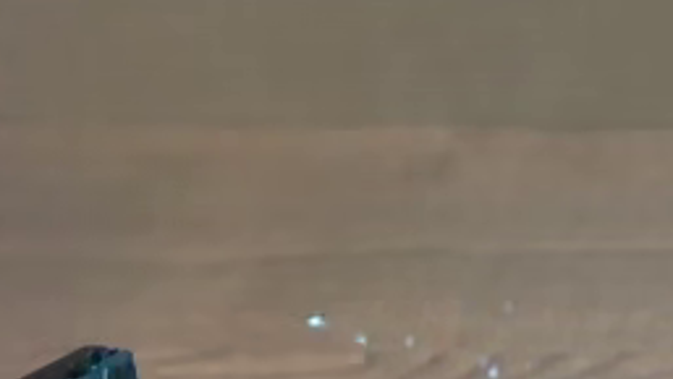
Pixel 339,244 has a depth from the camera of 21.4 inches.
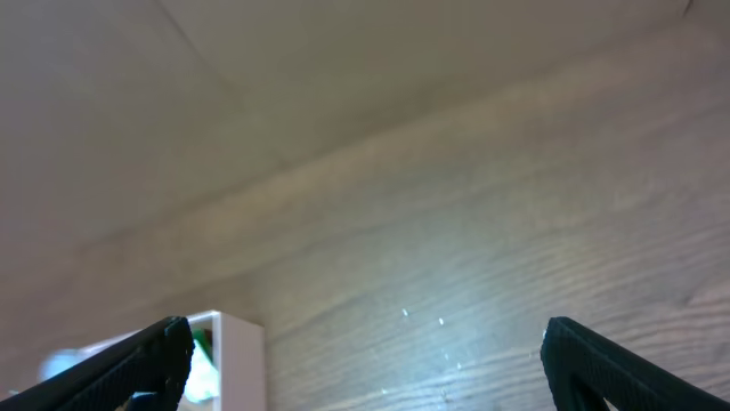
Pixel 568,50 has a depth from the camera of 22.4 inches.
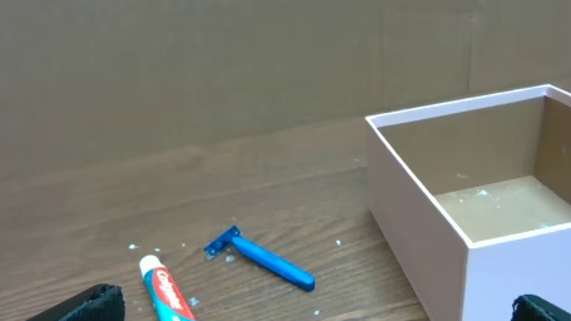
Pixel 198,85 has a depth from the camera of 23.0 inches.
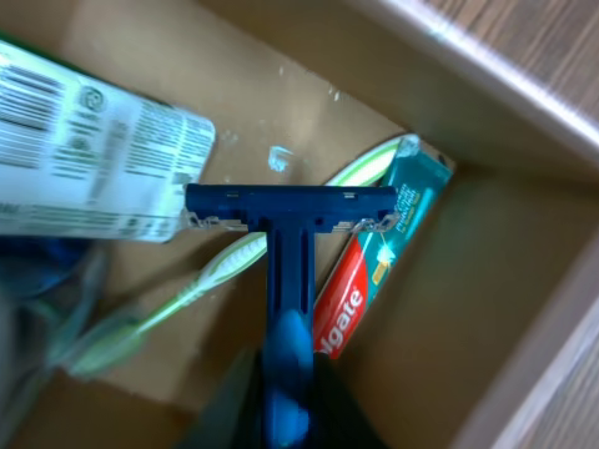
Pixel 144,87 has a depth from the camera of 6.8 inches.
